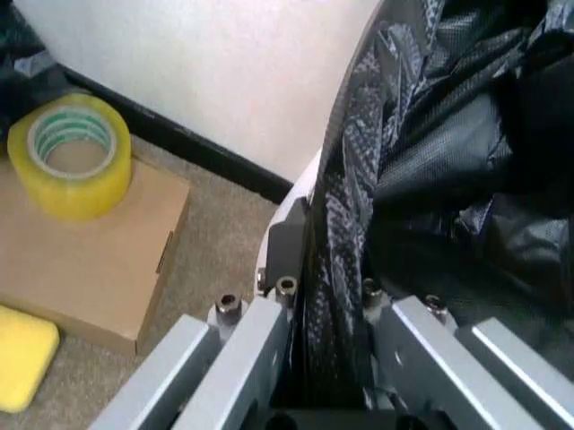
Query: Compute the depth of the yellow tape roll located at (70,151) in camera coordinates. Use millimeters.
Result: about 378 mm
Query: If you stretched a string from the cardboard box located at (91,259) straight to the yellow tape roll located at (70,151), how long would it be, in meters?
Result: about 0.119 m
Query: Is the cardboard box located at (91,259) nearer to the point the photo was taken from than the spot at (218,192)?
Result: yes
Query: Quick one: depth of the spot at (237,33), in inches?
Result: about 14.8 in
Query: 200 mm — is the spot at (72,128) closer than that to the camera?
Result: no
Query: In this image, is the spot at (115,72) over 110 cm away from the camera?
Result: no
